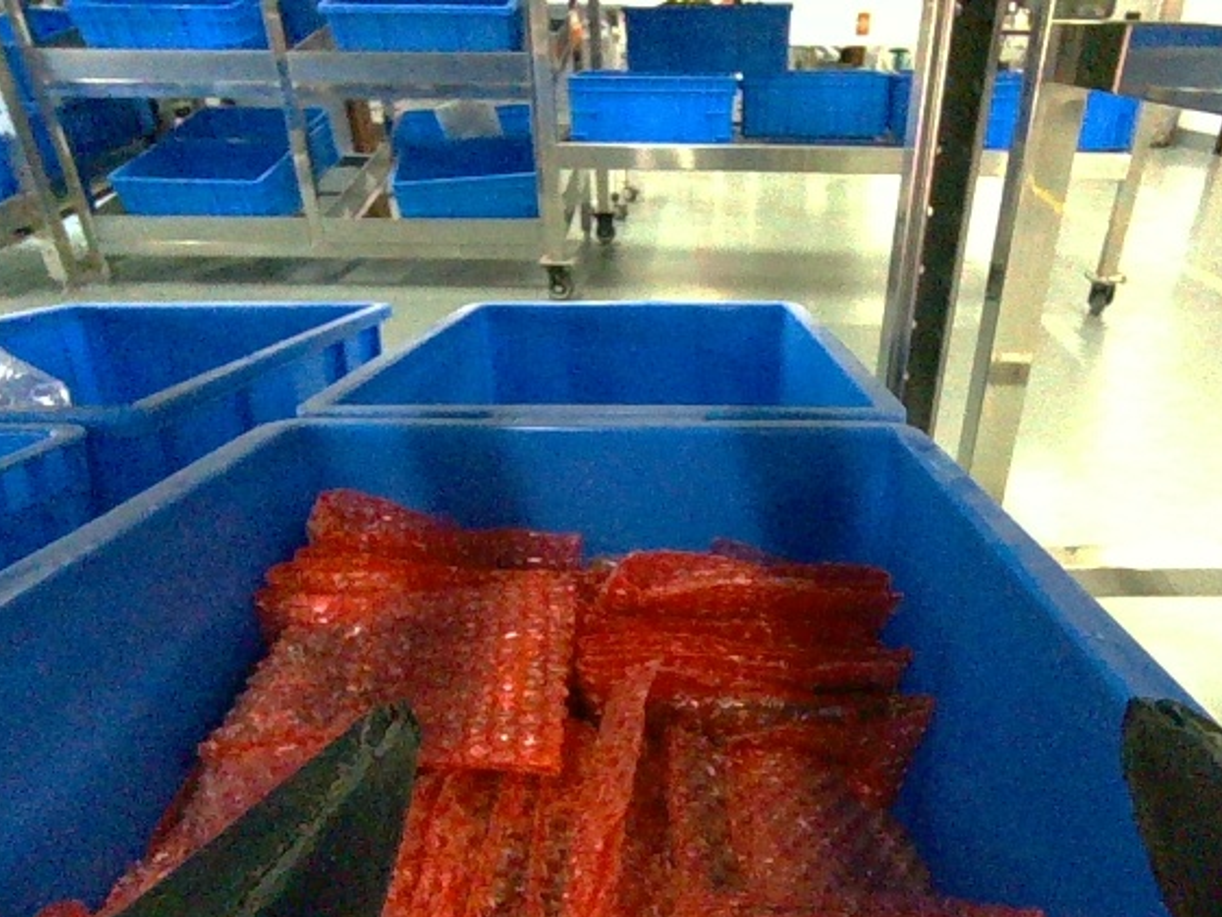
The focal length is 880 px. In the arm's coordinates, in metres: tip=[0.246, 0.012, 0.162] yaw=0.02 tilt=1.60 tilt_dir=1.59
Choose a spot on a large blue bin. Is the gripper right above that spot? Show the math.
Large blue bin: at (116, 641)
Spot straight below the gripper: below the picture
Error right in the picture ~ -0.215 m
Error up in the picture ~ 0.177 m
Picture right, in the arm's axes = (cos(yaw), sin(yaw)) = (cos(0.02), sin(0.02)) = (1.000, 0.020)
Picture up, in the arm's axes = (-sin(yaw), cos(yaw)) = (-0.020, 1.000)
Move = error right * picture right + error up * picture up = -0.215 * (1.000, 0.020) + 0.177 * (-0.020, 1.000) = (-0.219, 0.173) m
Target = tip + move = (0.246, 0.012) + (-0.219, 0.173) = (0.027, 0.185) m
Distance to move = sqrt((-0.219)**2 + 0.173**2) = 0.279 m
Lined up (within 0.02 m)? 0.279 >= 0.02, so no
